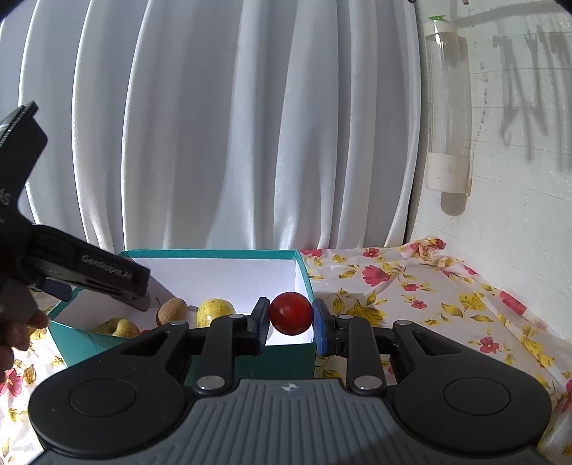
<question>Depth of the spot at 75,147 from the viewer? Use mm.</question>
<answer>394</answer>
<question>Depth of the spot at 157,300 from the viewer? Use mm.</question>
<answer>402</answer>
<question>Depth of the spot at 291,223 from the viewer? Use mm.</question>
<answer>610</answer>
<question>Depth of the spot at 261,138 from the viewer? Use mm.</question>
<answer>535</answer>
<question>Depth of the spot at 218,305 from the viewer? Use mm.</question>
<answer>328</answer>
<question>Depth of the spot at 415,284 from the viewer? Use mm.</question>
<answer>504</answer>
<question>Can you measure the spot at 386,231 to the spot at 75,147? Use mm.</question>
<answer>788</answer>
